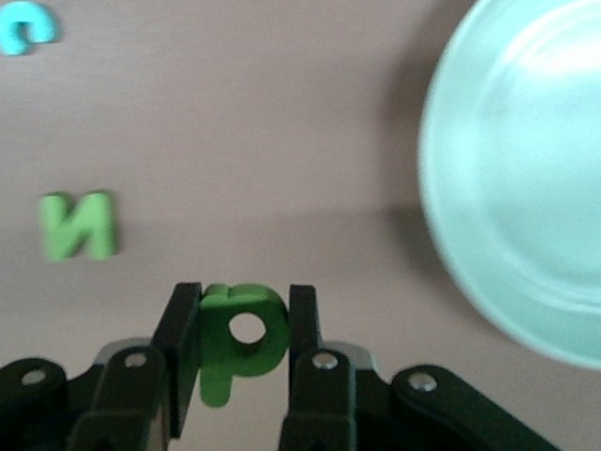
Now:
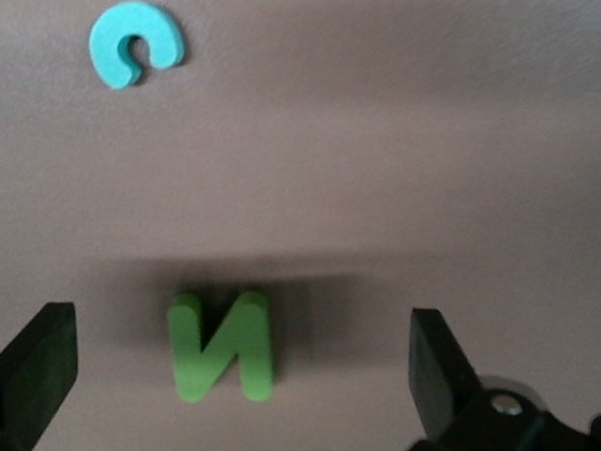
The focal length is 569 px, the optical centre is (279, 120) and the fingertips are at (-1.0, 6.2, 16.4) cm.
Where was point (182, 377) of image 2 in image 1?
[49, 243]
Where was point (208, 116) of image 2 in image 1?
[70, 74]
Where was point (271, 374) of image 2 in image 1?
[112, 242]
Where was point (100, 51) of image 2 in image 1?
out of view
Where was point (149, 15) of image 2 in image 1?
[32, 9]
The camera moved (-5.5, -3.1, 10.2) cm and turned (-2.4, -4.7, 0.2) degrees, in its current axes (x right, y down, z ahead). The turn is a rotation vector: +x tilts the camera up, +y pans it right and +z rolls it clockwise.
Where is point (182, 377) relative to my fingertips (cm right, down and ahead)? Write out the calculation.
In image 1: (49, 243)
Lens distortion: small
With the camera's turn undone = (49, 243) rotated by (2.4, 4.7, -0.2) degrees = (104, 216)
Shift in y = 216 - 377 = -161 px
Pixels from centre = 216 - 120 = 96 px
Depth = (focal length × move down - pixels from centre × move ahead) / shift = (569 × (-3.1) - 96 × 10.2) / (-161) = (-1763.9 - 979.2) / (-161) = -2743.1 / (-161) = 17.0 cm
Right of the camera = (x - centre x) × depth / focal length = (182 - 279) × 17.0 / 569 = -2.9 cm
Down from the camera = (y - centre y) × depth / focal length = (377 - 120) × 17.0 / 569 = 7.7 cm
From the fingertips = (right, down, depth) - fingertips = (-2.9, 7.7, 17.0) - (-1.0, 6.2, 16.4) = (-1.9, 1.5, 0.6) cm
Would closing now pinch that exact spot? maybe
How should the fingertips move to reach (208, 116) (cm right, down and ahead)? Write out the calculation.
In image 1: (70, 74)
Lens distortion: small
With the camera's turn undone = (70, 74) rotated by (2.4, 4.7, -0.2) degrees = (121, 52)
Shift in x = 121 - 208 = -87 px
Pixels from centre = 121 - 279 = -158 px
Depth = (focal length × move right - pixels from centre × move ahead) / shift = (569 × (-5.5) - (-158) × 10.2) / (-87) = (-3129.5 - (-1611.6)) / (-87) = -1517.9 / (-87) = 17.4 cm
Right of the camera = (x - centre x) × depth / focal length = (208 - 279) × 17.4 / 569 = -2.2 cm
Down from the camera = (y - centre y) × depth / focal length = (116 - 120) × 17.4 / 569 = -0.1 cm
From the fingertips = (right, down, depth) - fingertips = (-2.2, -0.1, 17.4) - (-1.0, 6.2, 16.4) = (-1.2, -6.3, 1.0) cm
Would closing now pinch that exact spot? no
